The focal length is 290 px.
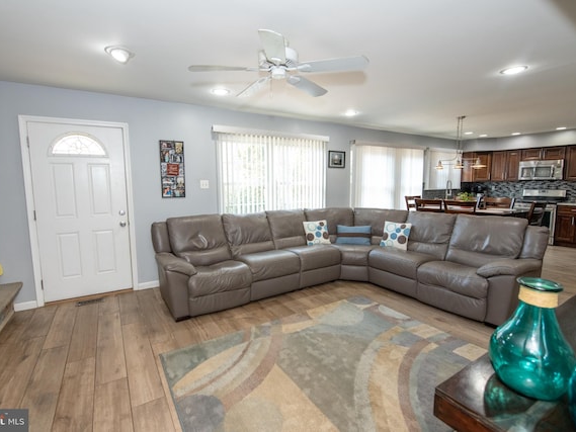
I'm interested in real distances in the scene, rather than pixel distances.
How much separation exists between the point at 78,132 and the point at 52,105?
0.34m

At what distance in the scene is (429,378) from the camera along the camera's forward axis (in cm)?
201

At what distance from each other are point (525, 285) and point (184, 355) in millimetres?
2257

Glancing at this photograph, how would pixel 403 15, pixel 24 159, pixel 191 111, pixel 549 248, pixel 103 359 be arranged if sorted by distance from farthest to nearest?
pixel 549 248 > pixel 191 111 > pixel 24 159 > pixel 103 359 > pixel 403 15

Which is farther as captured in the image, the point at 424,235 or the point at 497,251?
the point at 424,235

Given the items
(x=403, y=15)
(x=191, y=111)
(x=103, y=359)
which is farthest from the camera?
(x=191, y=111)

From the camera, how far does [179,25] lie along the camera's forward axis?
1940mm

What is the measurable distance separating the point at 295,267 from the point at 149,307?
1728 millimetres

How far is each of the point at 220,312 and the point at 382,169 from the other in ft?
14.9

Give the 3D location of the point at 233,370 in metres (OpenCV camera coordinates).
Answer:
(-0.40, 1.13, 2.09)

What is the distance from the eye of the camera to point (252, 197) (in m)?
4.51

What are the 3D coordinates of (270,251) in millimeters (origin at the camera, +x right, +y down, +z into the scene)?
(-232, 469, 3791)

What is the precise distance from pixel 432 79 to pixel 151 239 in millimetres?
3768

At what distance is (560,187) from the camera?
6.64 m

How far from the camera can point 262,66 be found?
202cm

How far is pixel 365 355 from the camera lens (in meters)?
2.27

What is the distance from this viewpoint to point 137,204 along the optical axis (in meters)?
3.64

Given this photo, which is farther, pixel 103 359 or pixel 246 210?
pixel 246 210

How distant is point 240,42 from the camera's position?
7.23 ft

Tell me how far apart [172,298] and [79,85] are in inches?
97.5

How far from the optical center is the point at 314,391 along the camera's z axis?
190 centimetres

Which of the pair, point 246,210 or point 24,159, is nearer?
point 24,159

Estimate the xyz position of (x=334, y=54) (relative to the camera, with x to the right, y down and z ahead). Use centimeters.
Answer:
(39, -135, 242)
